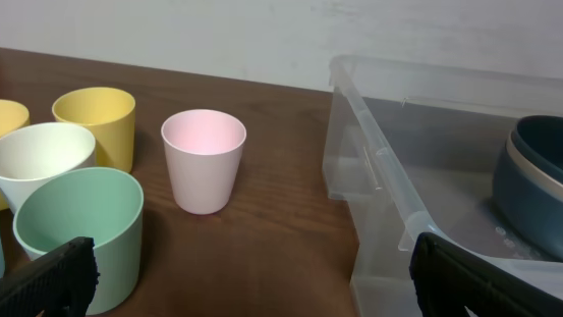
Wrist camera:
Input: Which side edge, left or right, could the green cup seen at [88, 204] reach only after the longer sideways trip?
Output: Right.
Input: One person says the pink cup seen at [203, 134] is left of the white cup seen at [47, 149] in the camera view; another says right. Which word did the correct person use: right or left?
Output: Right.
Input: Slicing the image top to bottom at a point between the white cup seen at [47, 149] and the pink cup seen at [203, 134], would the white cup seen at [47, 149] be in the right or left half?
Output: Left.
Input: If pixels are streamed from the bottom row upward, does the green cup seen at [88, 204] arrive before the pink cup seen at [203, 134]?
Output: Yes.
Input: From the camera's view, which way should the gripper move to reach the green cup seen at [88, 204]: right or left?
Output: Left.
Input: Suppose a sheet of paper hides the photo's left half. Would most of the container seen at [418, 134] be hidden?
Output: No.
